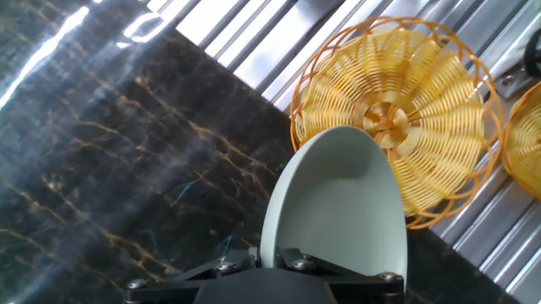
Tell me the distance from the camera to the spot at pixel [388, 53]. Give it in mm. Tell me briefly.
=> Estimated at 420 mm.
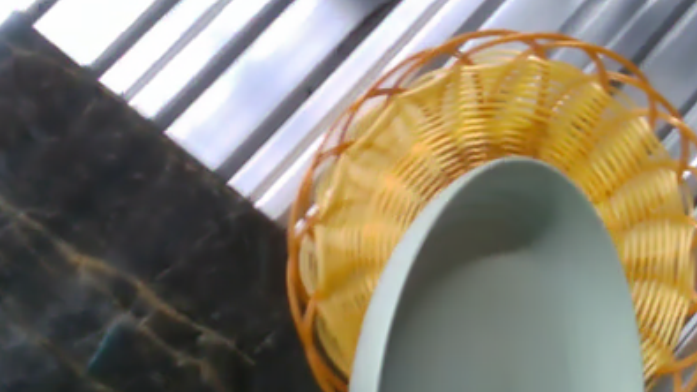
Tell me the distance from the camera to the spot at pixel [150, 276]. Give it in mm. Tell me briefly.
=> Estimated at 390 mm.
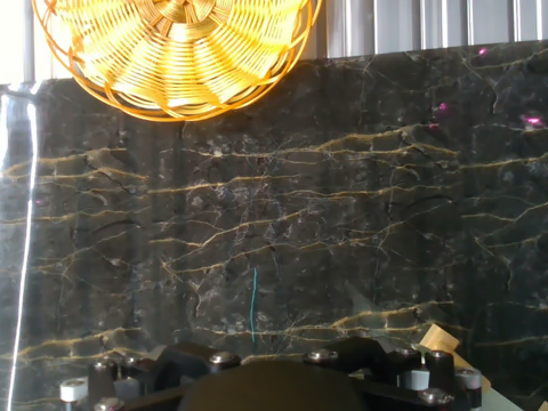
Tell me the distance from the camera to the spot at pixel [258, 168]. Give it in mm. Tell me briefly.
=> Estimated at 418 mm.
